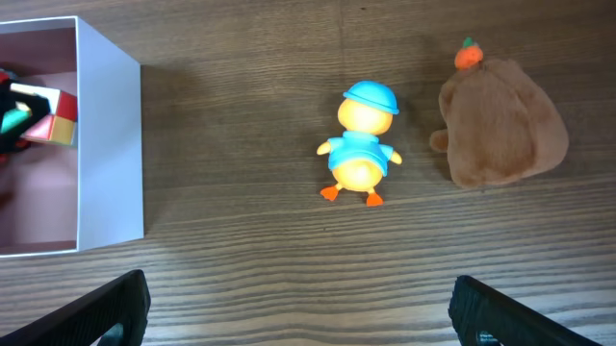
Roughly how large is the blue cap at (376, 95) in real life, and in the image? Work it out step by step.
Real size ≈ 4.3 cm
Edges: (351, 86), (396, 102)
Apparent size = sqrt((396 - 351)^2 + (102 - 86)^2) = 48 px
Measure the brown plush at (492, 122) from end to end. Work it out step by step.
Real size ≈ 10.6 cm
Edges: (470, 67), (515, 180)
Apparent size = sqrt((515 - 470)^2 + (180 - 67)^2) = 122 px
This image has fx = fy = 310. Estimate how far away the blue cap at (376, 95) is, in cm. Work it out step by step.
Distance = focal length * real size / apparent size = 310 * 4.3 / 48 = 27.8 cm
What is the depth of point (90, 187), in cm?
25.2
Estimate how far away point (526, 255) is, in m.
0.31
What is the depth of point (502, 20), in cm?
33.0
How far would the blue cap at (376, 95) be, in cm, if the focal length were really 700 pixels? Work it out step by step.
Distance = focal length * real size / apparent size = 700 * 4.3 / 48 = 62.7 cm
